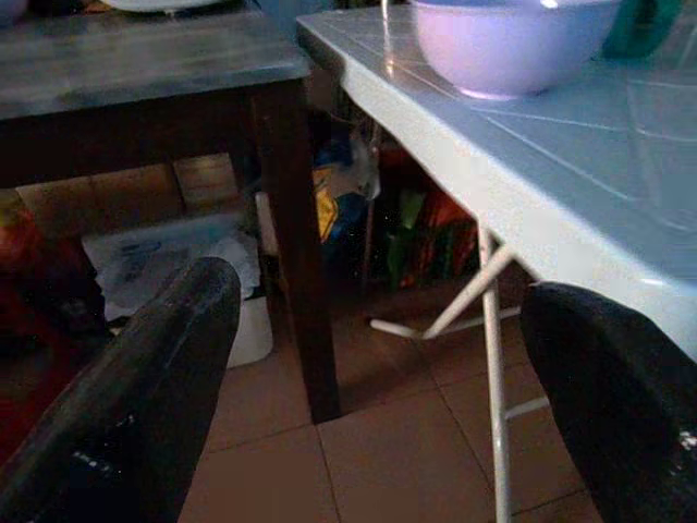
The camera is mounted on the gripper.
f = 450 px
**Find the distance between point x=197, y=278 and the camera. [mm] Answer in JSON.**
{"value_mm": 87}

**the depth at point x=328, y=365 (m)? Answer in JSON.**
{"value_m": 0.802}

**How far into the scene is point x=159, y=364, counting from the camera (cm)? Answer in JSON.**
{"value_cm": 6.3}

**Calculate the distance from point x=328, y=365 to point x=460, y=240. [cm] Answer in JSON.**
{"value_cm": 48.7}

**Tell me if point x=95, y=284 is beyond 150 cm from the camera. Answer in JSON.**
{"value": false}

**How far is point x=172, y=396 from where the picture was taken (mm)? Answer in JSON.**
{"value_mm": 66}

